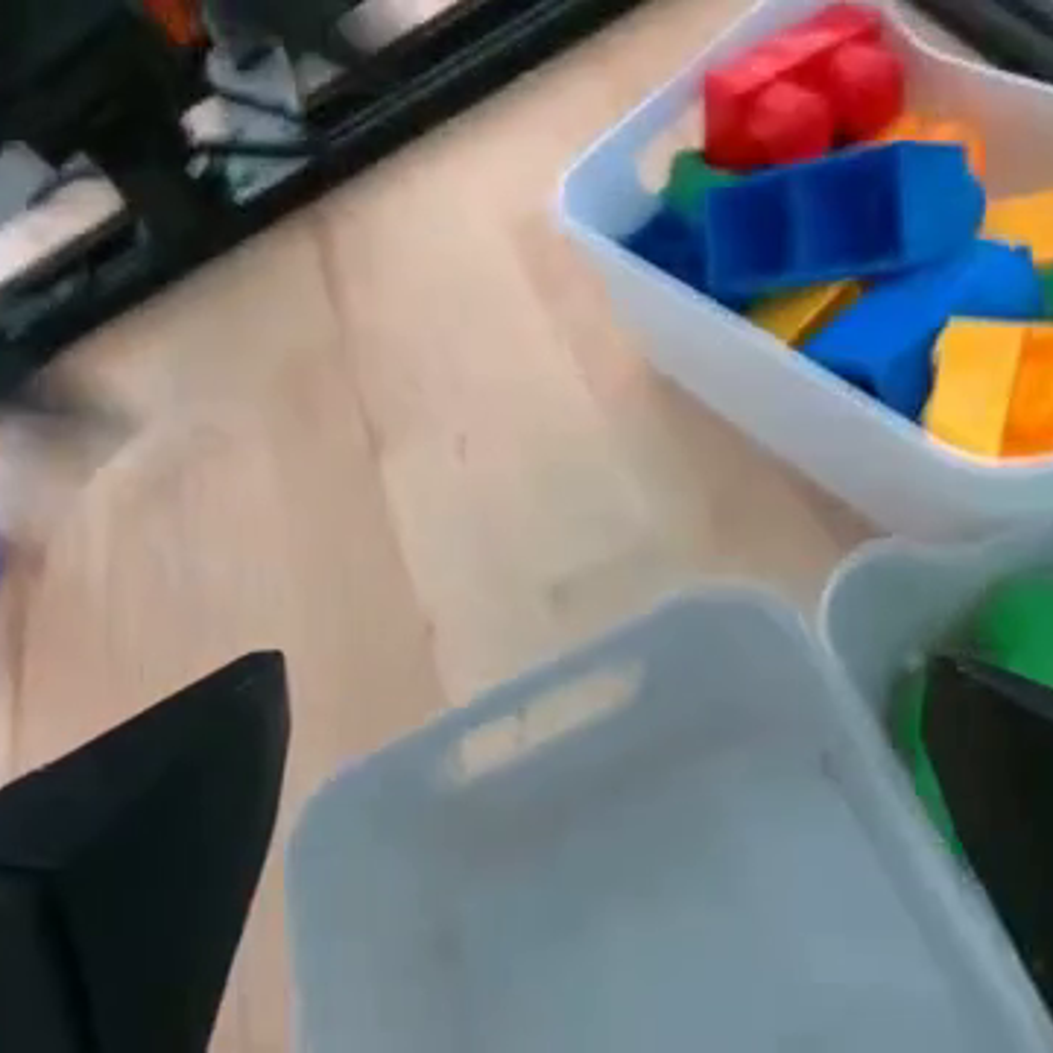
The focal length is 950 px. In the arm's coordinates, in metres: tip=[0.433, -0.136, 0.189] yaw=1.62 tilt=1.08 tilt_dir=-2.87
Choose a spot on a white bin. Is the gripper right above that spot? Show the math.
White bin: at (957, 267)
Where the gripper would land: (830, 1008)
Offset right in the image ≈ 0.075 m
Offset up in the image ≈ 0.154 m
Image right, in the arm's axes = (cos(yaw), sin(yaw)) = (cos(1.62), sin(1.62)) = (-0.049, 0.999)
Image up, in the arm's axes = (-sin(yaw), cos(yaw)) = (-0.999, -0.049)
Move = offset right × image right + offset up × image up = 0.075 × (-0.049, 0.999) + 0.154 × (-0.999, -0.049) = (-0.158, 0.067) m
New position = tip + move = (0.433, -0.136) + (-0.158, 0.067) = (0.275, -0.069) m
Distance to move = √((-0.158)² + 0.067²) = 0.172 m
Lined up (within 0.02 m)? 0.172 ≥ 0.02, so no
